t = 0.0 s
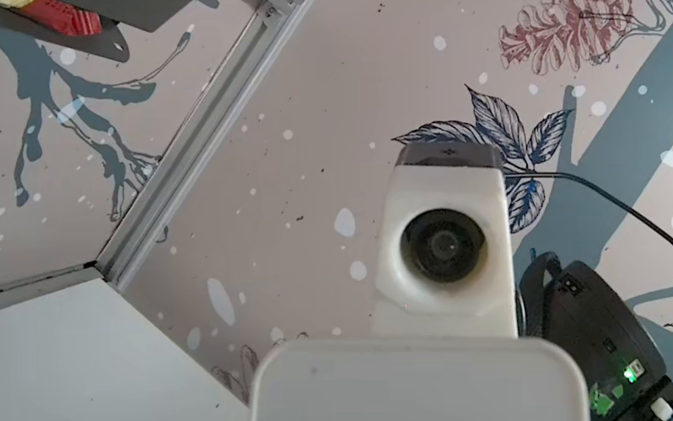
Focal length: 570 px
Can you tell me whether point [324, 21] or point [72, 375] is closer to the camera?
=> Point [72, 375]
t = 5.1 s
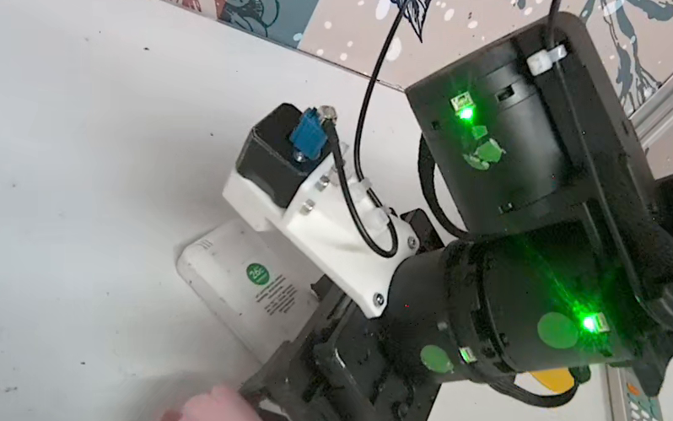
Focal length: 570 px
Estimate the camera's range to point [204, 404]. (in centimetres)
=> 28.4 cm
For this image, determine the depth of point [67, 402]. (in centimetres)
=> 28.4 cm
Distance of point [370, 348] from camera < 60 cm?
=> Yes
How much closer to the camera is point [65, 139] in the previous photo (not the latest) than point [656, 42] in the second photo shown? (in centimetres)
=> 12.9 cm
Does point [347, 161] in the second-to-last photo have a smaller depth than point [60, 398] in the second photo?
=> No
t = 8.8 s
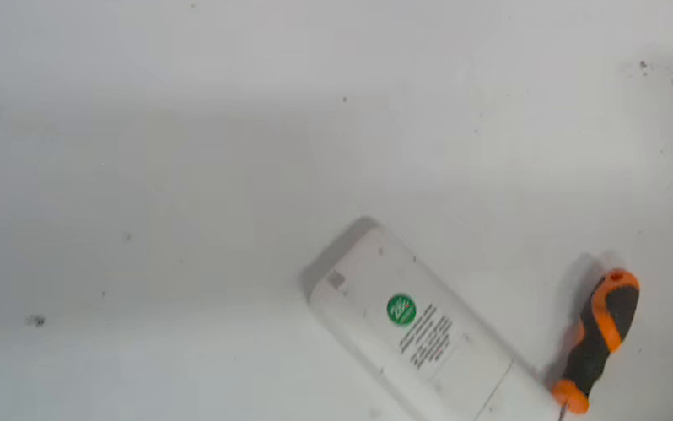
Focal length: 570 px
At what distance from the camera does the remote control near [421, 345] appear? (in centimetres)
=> 27.8 cm
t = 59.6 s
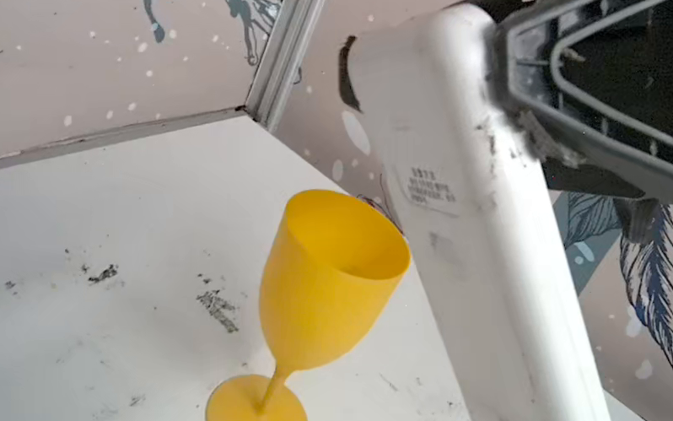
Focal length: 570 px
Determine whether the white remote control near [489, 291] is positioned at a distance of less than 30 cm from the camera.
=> Yes
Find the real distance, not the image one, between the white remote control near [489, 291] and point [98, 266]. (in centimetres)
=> 42.4 cm
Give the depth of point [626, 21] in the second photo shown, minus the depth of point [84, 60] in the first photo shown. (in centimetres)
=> 14.6 cm
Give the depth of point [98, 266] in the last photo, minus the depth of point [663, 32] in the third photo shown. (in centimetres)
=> 7.6 cm
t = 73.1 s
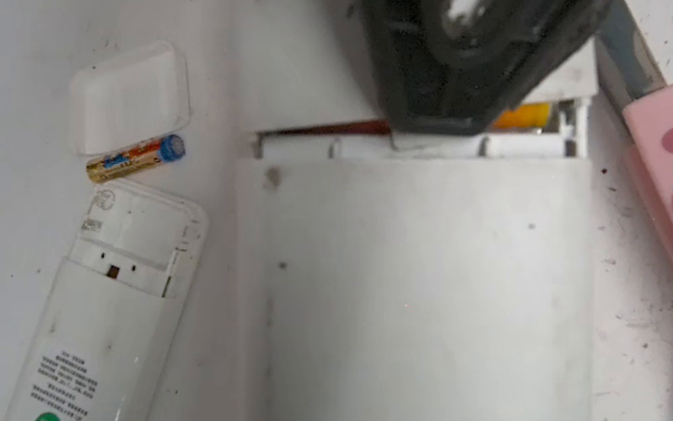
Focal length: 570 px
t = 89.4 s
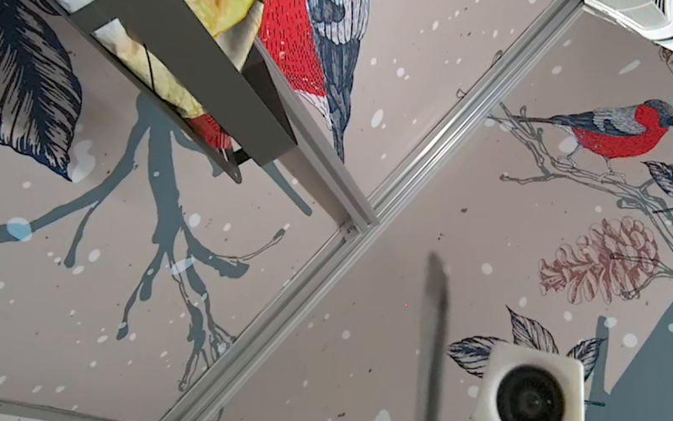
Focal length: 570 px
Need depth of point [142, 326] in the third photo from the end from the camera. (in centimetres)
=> 46.4 cm
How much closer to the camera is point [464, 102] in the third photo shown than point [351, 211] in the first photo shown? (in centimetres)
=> 39.3 cm
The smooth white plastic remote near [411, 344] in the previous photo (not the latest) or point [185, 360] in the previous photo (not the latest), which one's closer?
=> The smooth white plastic remote near [411, 344] in the previous photo (not the latest)
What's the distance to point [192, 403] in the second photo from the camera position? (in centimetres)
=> 28.4 cm
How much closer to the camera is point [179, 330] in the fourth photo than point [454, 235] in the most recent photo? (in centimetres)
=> 38.9 cm
